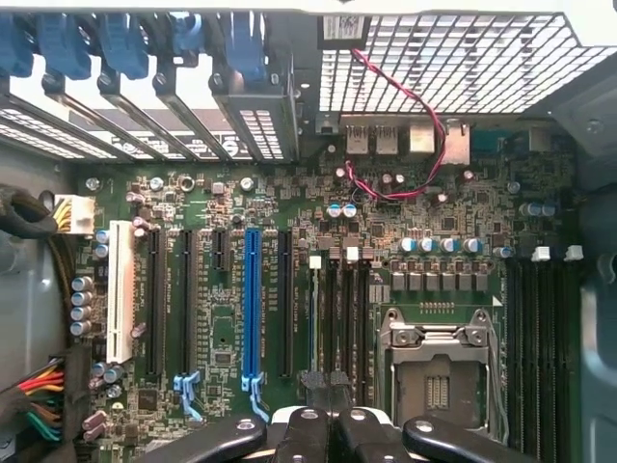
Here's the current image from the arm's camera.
The scene depth at point x=386, y=258 is 24.2 cm.
From the lens, the cpu socket @ x=437, y=370 is about 23.6 cm away.
The range from the camera to point x=530, y=361 is 23.4 cm.
The direct distance between point x=576, y=150 and the cpu socket @ x=437, y=370 works out to 16.7 cm.
From the look of it, point x=436, y=400 is 23.6 cm from the camera.
